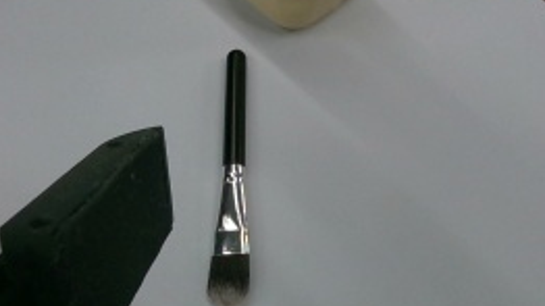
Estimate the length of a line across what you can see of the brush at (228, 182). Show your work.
True size: about 13.6 cm
Edges: (228, 53), (228, 304)
Size in the image = 304 - 53 = 251 px
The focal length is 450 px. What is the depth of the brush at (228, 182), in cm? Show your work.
Depth = focal length * true size / size in the image = 450 * 13.6 / 251 = 24.4 cm
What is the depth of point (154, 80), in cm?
25.6
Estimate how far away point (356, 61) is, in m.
0.289
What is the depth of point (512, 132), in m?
0.286
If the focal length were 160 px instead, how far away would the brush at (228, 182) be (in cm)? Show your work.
Depth = focal length * true size / size in the image = 160 * 13.6 / 251 = 8.7 cm
